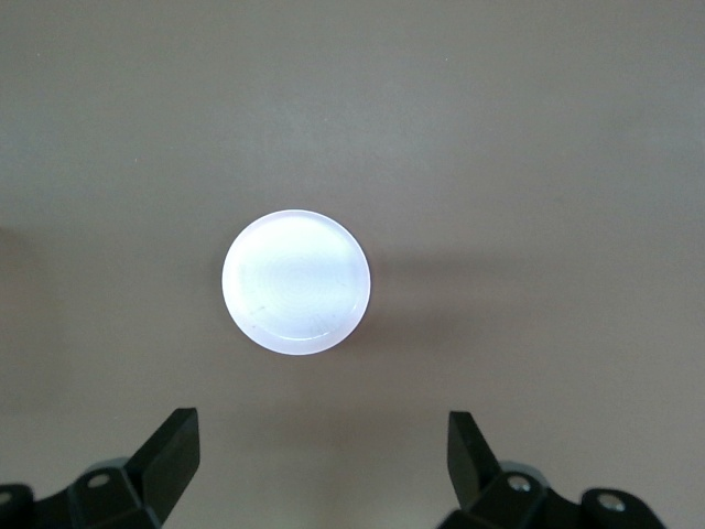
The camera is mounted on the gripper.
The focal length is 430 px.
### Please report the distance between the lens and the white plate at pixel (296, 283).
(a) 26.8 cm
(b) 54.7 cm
b

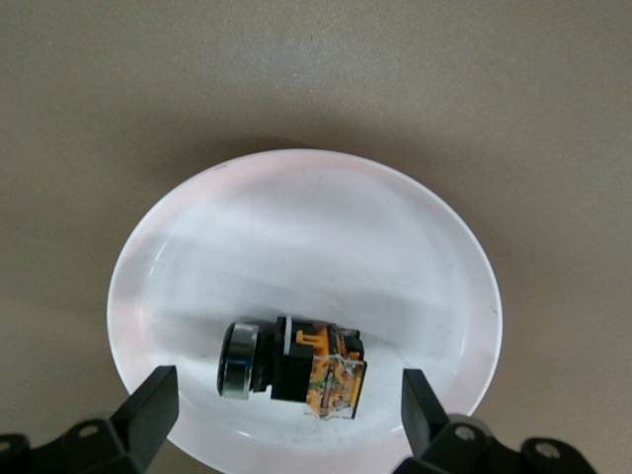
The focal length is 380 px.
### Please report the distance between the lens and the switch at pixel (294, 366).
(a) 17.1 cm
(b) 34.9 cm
a

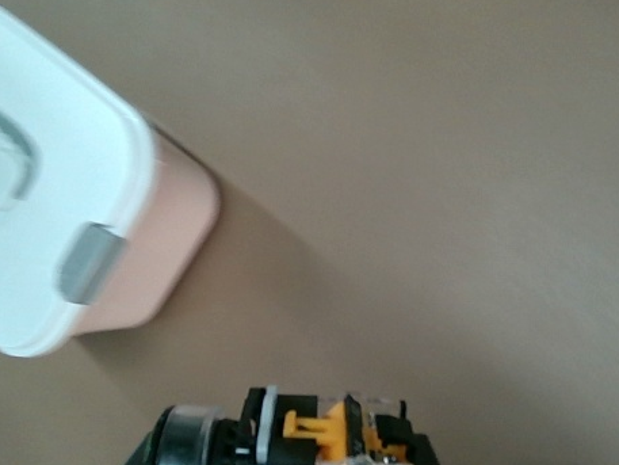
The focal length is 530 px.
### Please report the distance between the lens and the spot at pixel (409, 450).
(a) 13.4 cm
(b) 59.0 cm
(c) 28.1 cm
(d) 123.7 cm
a

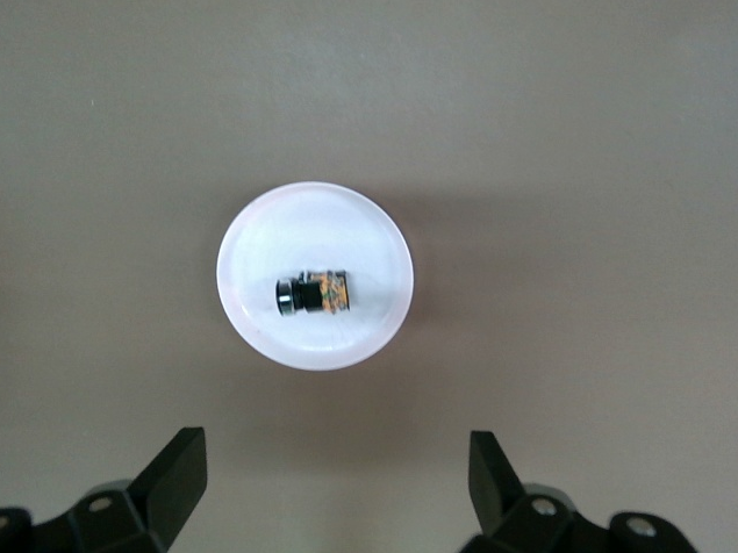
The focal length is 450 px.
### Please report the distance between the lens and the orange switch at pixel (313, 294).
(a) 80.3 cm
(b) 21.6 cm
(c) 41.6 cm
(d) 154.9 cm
c

